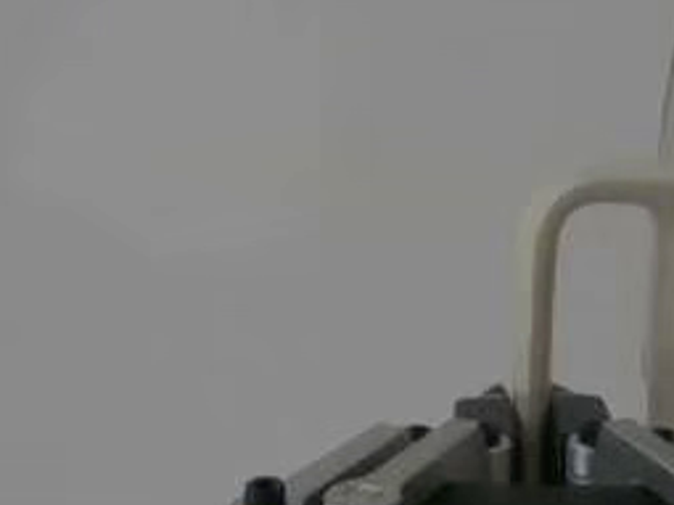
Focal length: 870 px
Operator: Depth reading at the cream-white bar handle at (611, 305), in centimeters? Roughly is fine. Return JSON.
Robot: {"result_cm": 51}
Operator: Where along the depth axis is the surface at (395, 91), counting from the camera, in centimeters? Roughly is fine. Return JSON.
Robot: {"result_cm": 49}
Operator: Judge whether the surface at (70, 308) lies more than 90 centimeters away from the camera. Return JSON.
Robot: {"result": false}
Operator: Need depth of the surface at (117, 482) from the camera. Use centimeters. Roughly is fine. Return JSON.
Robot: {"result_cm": 62}
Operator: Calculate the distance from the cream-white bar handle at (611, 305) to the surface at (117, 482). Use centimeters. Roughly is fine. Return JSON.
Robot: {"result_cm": 35}
